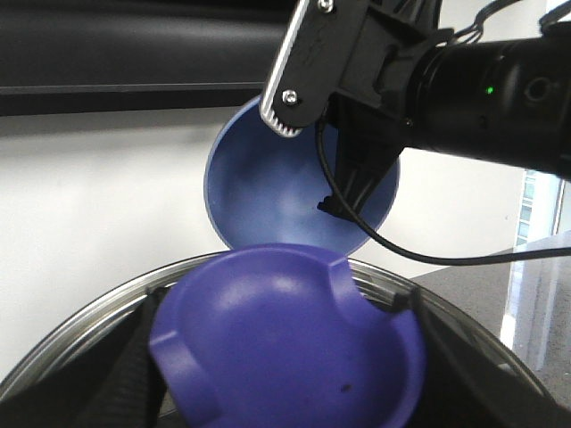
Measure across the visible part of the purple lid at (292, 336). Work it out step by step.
Real size ≈ 5.5 cm
Opposite edges: (151, 336), (421, 336)
Size in the image = 421 − 151 = 270 px
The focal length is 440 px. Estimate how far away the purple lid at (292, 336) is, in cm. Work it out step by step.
Depth = focal length × real size / size in the image = 440 × 5.5 / 270 = 9.0 cm
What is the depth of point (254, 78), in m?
0.458
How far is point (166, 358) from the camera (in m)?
0.083
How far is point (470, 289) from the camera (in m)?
0.694
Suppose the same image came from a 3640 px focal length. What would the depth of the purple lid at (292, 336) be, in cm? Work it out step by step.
Depth = focal length × real size / size in the image = 3640 × 5.5 / 270 = 74.1 cm
